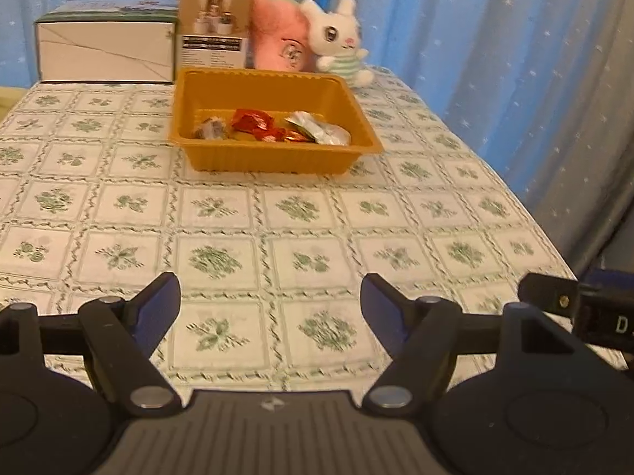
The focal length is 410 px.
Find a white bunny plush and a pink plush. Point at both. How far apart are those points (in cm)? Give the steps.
White bunny plush: pixel (335, 39), depth ≈ 73.0 cm
Pink plush: pixel (280, 29), depth ≈ 75.0 cm
Gap across the image ≈ 10.5 cm
Depth gap = 75.0 - 73.0 = 2.0 cm
Distance = √(gap across the image² + depth gap²) = √(10.5² + 2.0²) = 10.7 cm
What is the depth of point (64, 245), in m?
0.397
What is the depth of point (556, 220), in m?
1.156
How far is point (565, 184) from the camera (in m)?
1.102
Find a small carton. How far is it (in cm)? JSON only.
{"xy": [214, 9], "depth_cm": 69.0}
